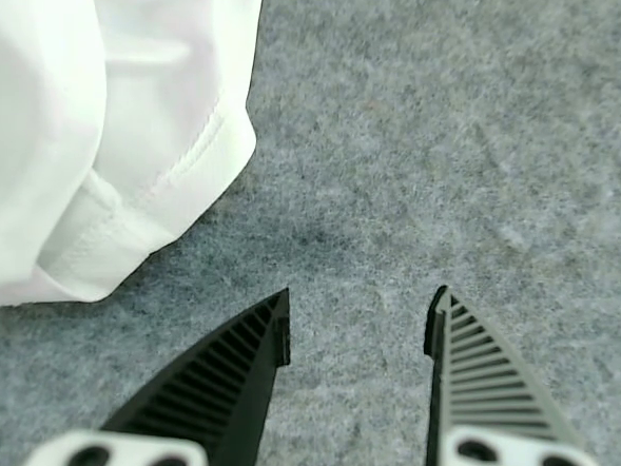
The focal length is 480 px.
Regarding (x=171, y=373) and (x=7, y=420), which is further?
(x=7, y=420)

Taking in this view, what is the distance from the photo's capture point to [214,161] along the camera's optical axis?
0.462 feet

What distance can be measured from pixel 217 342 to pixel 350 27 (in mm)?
109

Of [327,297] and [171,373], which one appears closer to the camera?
[171,373]

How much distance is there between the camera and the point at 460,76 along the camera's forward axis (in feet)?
0.524

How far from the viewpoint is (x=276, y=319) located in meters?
0.119

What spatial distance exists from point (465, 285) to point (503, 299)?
14mm

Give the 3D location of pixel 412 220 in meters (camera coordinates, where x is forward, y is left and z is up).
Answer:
(0.154, -0.033, 0.004)

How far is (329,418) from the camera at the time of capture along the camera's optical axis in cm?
14.8

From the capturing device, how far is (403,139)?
15.5 centimetres

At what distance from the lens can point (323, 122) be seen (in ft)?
0.494

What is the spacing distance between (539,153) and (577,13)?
54mm

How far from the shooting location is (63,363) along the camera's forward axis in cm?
13.7

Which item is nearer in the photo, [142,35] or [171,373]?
[171,373]

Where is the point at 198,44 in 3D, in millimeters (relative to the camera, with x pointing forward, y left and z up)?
(143, 33, 56)

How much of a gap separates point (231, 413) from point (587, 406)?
135 mm

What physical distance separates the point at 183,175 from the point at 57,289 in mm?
47

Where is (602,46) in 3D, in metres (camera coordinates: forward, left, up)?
(0.172, -0.104, 0.066)

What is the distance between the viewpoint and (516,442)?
76 mm

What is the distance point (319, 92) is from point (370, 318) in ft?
0.240

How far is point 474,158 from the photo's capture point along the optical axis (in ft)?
0.519
